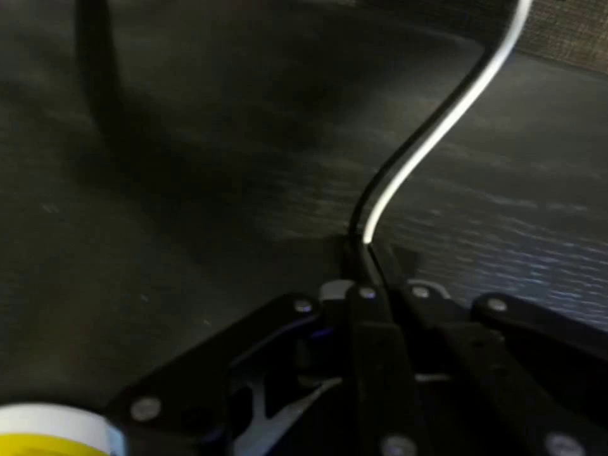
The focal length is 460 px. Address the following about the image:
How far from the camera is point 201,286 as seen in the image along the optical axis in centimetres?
18.3

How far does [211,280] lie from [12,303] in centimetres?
7.9

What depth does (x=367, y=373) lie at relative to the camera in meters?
0.088

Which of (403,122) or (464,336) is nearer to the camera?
(464,336)

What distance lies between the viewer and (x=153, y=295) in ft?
0.601

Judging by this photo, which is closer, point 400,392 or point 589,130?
point 400,392

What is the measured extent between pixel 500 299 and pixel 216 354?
0.248ft

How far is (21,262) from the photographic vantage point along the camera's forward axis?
172mm

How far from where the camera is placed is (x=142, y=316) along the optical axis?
0.187 metres

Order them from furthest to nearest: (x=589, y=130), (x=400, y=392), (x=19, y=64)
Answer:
1. (x=589, y=130)
2. (x=19, y=64)
3. (x=400, y=392)

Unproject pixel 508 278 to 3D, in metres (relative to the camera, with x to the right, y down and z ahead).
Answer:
(0.083, 0.021, 0.193)

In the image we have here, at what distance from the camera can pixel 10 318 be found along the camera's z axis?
0.182 metres

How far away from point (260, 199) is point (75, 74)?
0.072 meters

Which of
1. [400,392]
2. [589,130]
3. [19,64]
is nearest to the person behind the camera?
[400,392]

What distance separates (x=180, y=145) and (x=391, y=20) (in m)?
0.079

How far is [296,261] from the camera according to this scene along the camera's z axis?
0.181m

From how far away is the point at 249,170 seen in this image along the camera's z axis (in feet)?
0.536

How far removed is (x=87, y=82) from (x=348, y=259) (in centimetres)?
10.3

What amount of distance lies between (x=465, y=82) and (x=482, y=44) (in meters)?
0.012

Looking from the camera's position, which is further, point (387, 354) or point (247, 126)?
point (247, 126)

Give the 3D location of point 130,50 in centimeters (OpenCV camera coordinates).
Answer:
(-5.4, -5.5, 14.2)

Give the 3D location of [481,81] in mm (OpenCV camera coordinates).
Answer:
(58, -49, 156)

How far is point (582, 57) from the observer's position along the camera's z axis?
0.518ft
